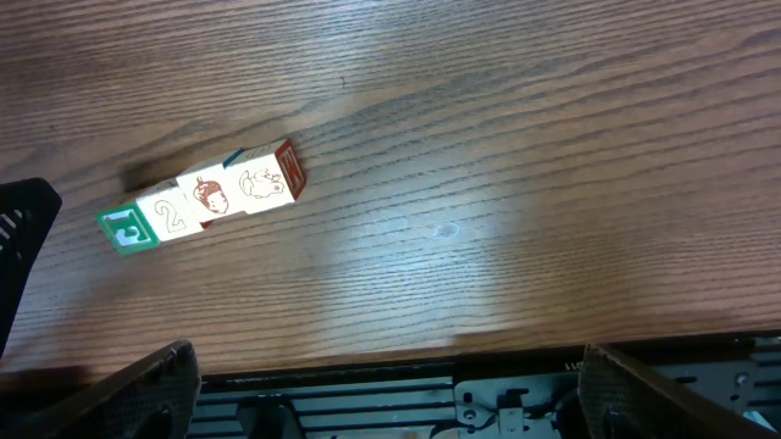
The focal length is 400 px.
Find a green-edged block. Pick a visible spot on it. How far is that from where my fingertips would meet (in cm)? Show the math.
Where the fingertips would meet: at (386, 363), depth ≈ 9.5 cm
Green-edged block: at (123, 223), depth ≈ 23.3 cm
Forward = object depth - fingertip depth = 23.3 - 9.5 = 13.8 cm
Right of the fingertips ≈ -15.6 cm
Down from the fingertips ≈ -3.1 cm
Distance = √(forward² + right² + down²) = √(13.8² + (-15.6)² + (-3.1)²) = 21.1 cm
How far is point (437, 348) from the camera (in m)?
0.30
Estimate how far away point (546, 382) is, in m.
0.26
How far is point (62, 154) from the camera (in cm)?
24.8
